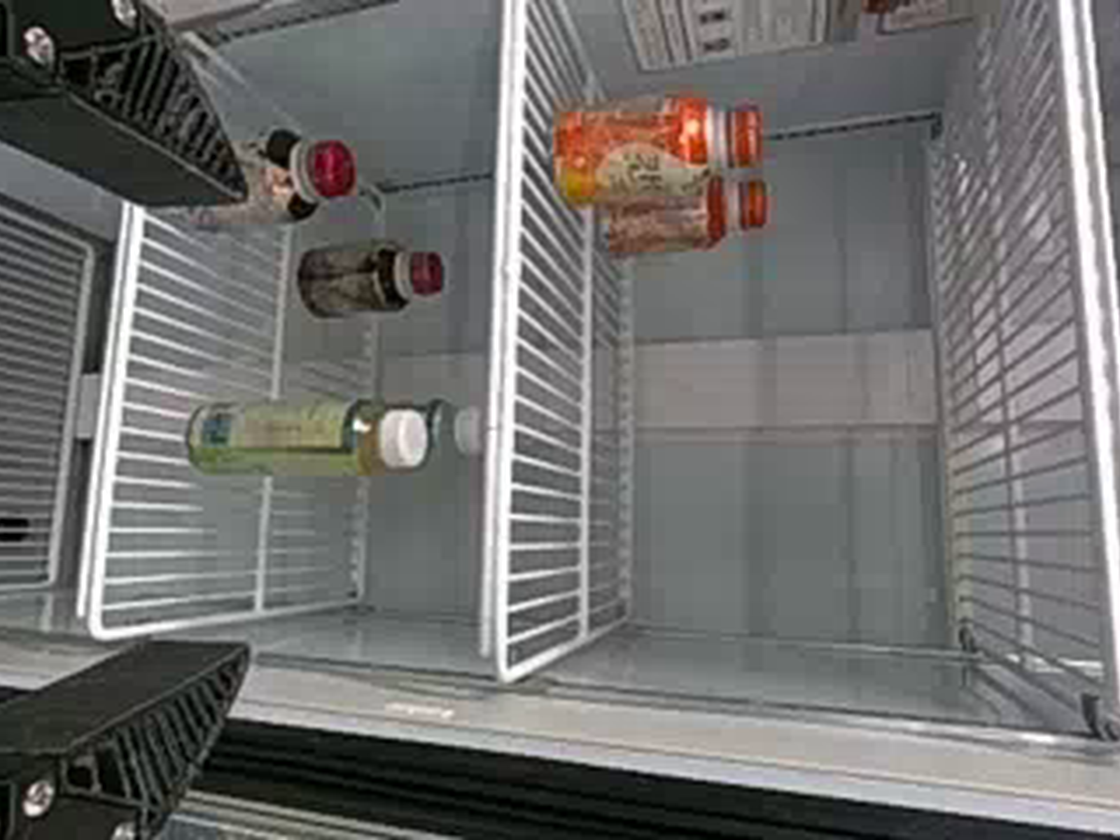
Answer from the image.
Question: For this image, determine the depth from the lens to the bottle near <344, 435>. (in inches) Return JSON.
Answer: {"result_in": 20.7}

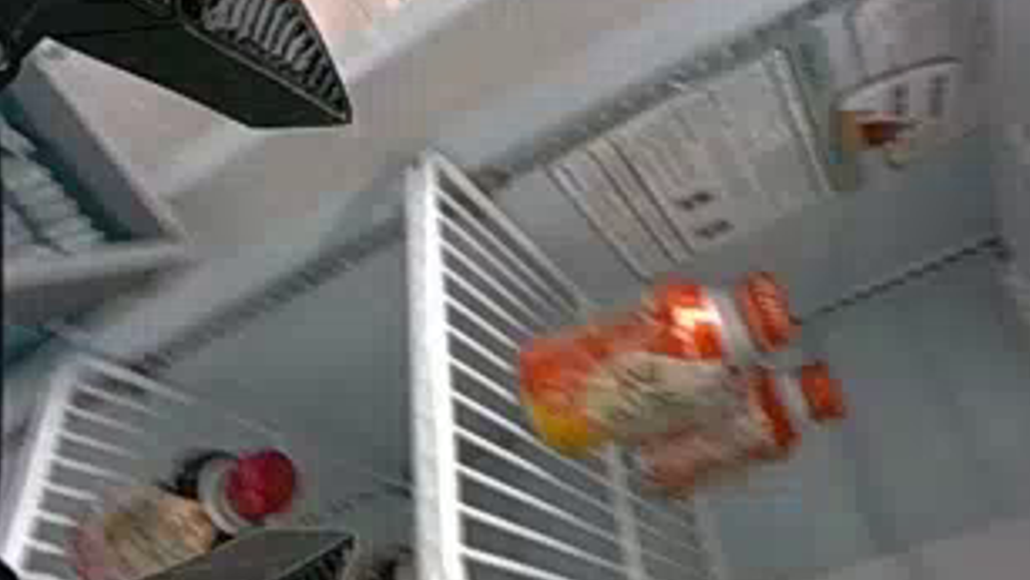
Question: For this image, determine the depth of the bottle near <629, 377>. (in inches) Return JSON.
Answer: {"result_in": 13.1}

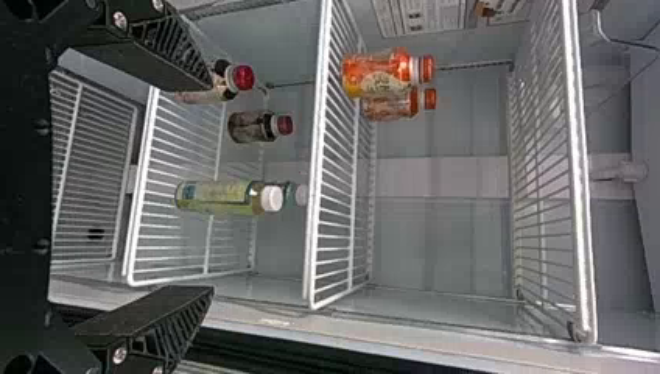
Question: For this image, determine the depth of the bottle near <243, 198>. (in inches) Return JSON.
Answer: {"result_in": 20.6}

